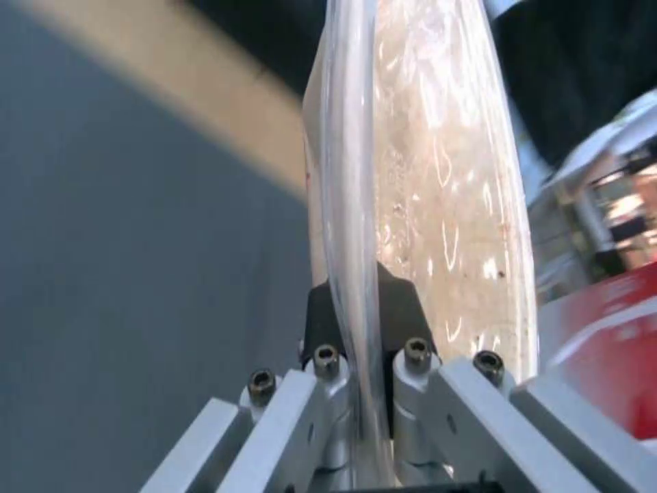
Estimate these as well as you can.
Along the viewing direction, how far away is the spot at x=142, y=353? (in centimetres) 24 cm
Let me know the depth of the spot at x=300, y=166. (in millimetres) 434 mm
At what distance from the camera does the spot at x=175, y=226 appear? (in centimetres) 29 cm
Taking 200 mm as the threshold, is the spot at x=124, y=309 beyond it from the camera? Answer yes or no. yes
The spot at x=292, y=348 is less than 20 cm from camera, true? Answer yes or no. no
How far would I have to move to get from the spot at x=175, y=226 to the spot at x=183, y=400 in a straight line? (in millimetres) 113 mm
